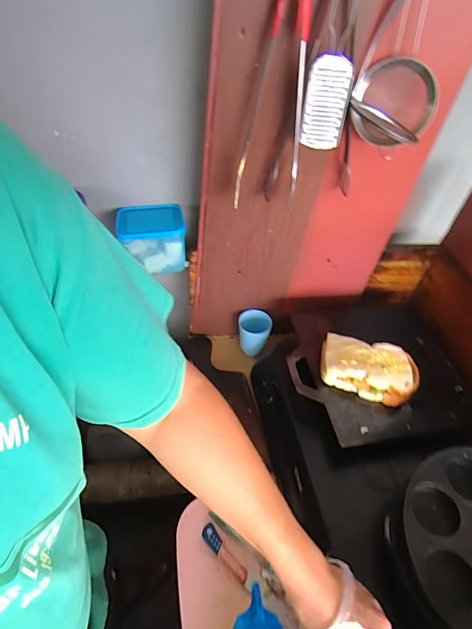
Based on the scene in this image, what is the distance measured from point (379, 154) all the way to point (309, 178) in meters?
0.116

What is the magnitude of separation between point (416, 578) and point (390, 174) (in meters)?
0.608

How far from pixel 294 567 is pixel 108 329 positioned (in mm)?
305

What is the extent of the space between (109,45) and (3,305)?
69.3cm

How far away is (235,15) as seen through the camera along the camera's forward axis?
559mm

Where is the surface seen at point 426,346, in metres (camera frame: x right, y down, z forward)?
(0.399, 0.067, 0.820)

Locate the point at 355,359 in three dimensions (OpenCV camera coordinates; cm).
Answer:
(21.9, 8.2, 71.5)

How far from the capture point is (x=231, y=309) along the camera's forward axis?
37.33 inches

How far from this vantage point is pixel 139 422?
1.259 ft

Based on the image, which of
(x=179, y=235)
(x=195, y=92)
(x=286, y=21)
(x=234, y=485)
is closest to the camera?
(x=234, y=485)

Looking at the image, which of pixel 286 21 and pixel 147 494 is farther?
pixel 147 494

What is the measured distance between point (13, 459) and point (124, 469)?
1135 millimetres

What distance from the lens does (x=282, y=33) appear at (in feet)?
1.815

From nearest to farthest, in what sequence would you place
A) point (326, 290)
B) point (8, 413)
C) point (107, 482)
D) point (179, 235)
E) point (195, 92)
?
point (8, 413) → point (195, 92) → point (179, 235) → point (326, 290) → point (107, 482)

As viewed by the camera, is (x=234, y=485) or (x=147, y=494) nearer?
(x=234, y=485)

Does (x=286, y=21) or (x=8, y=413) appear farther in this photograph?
(x=286, y=21)

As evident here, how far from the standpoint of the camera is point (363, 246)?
84.3 cm

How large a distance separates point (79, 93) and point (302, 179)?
49.9 centimetres

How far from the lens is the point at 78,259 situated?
26.3 cm

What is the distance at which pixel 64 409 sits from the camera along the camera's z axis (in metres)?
0.281

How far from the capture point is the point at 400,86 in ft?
1.934

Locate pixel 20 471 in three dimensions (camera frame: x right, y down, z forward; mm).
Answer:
(-131, 95, 238)

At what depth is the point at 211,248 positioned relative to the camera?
2.680 feet
